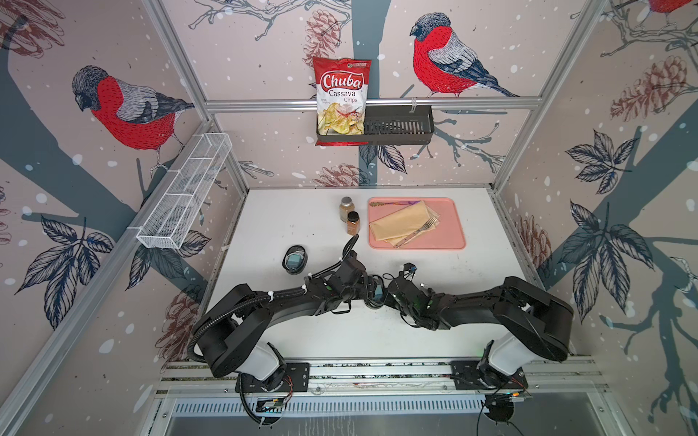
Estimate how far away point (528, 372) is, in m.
0.762
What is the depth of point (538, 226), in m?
0.985
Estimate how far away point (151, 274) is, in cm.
72.6
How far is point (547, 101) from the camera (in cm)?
91.9
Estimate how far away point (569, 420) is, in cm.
67.8
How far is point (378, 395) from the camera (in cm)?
72.5
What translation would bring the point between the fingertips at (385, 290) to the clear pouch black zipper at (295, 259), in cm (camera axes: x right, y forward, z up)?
-32.4, 5.5, 9.6
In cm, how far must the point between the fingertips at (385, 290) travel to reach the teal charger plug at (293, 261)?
34.2
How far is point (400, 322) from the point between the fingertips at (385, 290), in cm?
11.2
